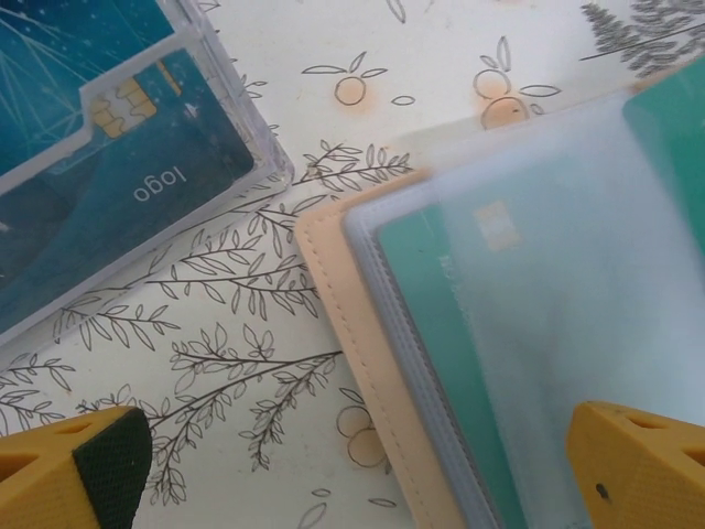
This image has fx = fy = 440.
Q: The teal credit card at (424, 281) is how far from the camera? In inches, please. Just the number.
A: 4.1
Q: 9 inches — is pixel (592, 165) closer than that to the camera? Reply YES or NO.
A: YES
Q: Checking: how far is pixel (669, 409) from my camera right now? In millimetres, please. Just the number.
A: 103
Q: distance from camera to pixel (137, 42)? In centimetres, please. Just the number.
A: 8.0
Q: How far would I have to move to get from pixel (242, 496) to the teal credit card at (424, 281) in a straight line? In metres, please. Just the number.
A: 0.070
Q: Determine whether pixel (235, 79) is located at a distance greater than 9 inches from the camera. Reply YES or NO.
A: NO
